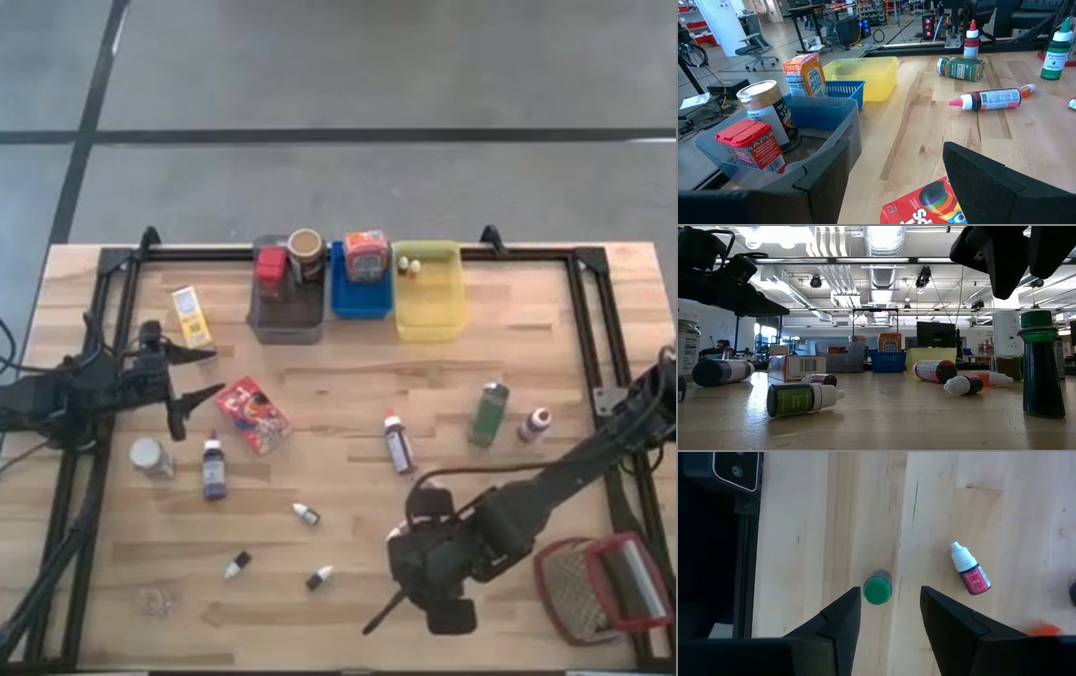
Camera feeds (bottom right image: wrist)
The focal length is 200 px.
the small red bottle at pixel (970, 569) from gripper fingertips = 0.089 m.
